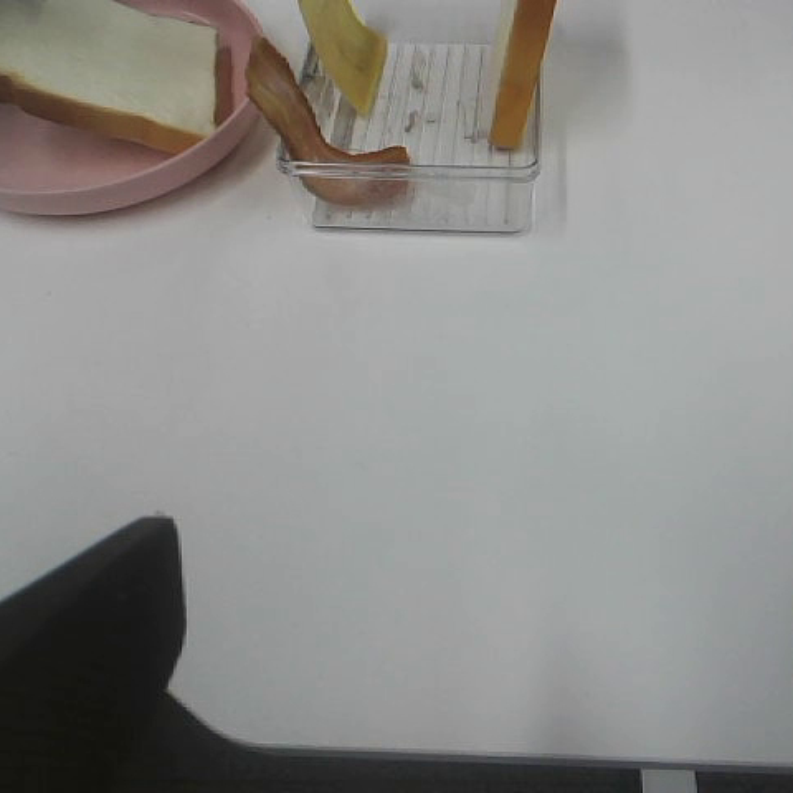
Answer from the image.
forward distance from the fingertips along the gripper's pointing direction to the yellow cheese slice located at (352, 50): 43.4 centimetres
the yellow cheese slice located at (352, 50) in-plane fingertip correction: 8.0 centimetres left, then 7.2 centimetres up
